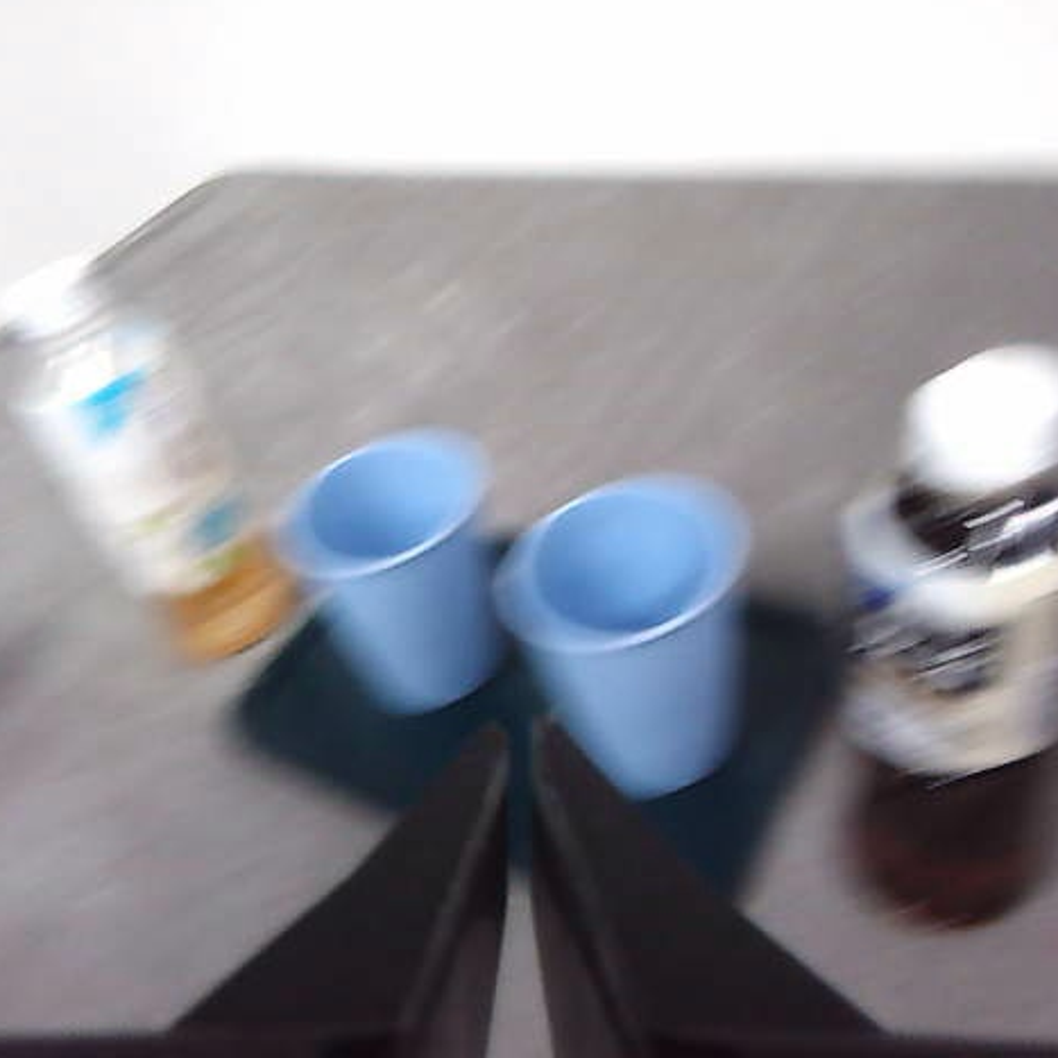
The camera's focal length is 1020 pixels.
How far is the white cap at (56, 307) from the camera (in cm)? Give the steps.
Physical size ≈ 2.8 cm
Endpoints: (39, 270), (66, 328)
Apparent size = √((66 − 39)² + (328 − 270)²) = 64 px
Depth = focal length × physical size ÷ apparent size = 1020 × 2.8 ÷ 64 = 44.6 cm
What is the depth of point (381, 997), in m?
0.070
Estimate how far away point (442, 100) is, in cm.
88.1
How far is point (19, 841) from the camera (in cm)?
47.7
